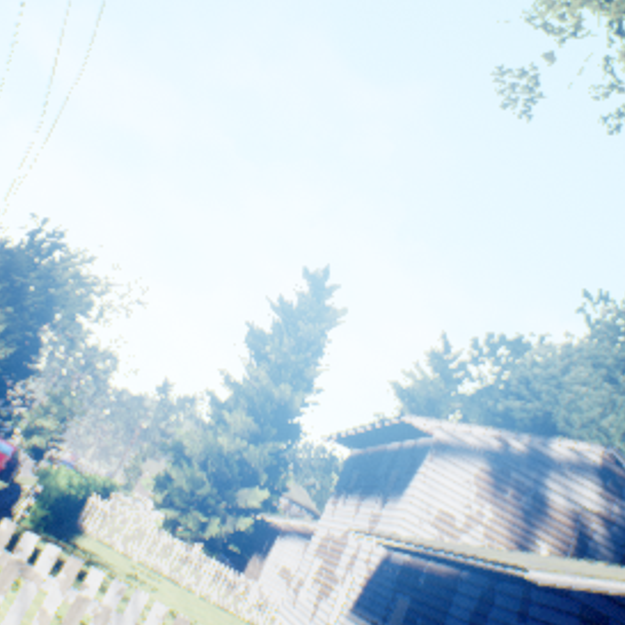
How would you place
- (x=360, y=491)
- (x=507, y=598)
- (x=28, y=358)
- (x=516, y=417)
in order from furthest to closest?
(x=516, y=417) → (x=360, y=491) → (x=28, y=358) → (x=507, y=598)

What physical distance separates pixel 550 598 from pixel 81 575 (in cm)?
1396

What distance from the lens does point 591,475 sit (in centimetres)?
2394

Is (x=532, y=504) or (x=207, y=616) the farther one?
(x=207, y=616)

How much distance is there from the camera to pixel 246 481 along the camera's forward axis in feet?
167

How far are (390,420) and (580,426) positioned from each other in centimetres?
1591

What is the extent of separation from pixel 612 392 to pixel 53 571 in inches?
1180

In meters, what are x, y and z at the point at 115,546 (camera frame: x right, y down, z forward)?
(-8.70, 9.94, 33.86)

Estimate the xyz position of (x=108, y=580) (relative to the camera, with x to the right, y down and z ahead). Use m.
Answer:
(-6.47, 8.21, 24.48)

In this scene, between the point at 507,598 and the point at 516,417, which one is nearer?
the point at 507,598

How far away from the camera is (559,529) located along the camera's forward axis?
2335 cm

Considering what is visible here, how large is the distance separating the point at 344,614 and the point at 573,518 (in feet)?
24.5

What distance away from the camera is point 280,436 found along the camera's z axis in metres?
52.7

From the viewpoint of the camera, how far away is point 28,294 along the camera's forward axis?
1812 centimetres

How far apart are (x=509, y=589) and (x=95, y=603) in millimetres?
8777

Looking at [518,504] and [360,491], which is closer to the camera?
[518,504]

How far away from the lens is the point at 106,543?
1366 inches

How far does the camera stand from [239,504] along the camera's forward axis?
1987 inches

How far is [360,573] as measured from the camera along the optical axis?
932 inches

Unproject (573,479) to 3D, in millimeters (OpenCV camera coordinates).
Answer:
(8021, 4920, 23781)

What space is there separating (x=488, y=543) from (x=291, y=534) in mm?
23322

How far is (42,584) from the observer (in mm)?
8881

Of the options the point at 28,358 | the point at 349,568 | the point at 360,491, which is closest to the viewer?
the point at 28,358
